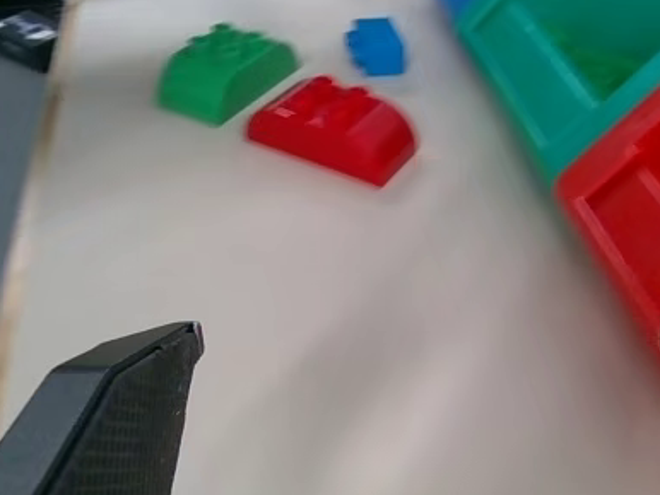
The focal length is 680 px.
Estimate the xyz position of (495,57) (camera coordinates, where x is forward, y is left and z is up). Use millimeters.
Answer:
(274, -67, 77)

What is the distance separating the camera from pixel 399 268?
0.747 ft

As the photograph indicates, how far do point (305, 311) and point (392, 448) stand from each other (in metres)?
0.06

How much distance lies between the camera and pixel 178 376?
9.3 cm

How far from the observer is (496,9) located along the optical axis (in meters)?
0.28

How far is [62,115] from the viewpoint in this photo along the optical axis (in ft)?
0.98

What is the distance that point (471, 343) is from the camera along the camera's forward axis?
7.89 inches

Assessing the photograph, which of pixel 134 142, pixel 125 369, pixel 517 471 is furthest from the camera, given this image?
pixel 134 142

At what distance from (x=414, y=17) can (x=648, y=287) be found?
0.24 m

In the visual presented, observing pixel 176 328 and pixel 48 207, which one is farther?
pixel 48 207

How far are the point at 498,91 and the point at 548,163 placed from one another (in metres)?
0.05

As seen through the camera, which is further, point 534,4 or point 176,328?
point 534,4

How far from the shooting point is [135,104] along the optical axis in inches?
12.16

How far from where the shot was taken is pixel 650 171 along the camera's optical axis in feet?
0.62

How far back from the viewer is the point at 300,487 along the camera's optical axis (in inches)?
6.61

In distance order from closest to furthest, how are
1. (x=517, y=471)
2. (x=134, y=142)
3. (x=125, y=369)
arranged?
(x=125, y=369), (x=517, y=471), (x=134, y=142)

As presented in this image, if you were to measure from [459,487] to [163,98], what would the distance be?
0.692 ft

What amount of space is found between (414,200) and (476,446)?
0.357 feet

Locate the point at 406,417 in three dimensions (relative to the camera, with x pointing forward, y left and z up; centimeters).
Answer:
(18.2, -2.1, -4.7)

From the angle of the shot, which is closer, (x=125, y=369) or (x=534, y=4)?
(x=125, y=369)

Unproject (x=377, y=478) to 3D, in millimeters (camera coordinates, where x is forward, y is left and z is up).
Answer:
(169, -12, -59)

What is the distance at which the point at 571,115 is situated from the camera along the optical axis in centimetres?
22.3

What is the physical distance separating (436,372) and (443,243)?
59 mm
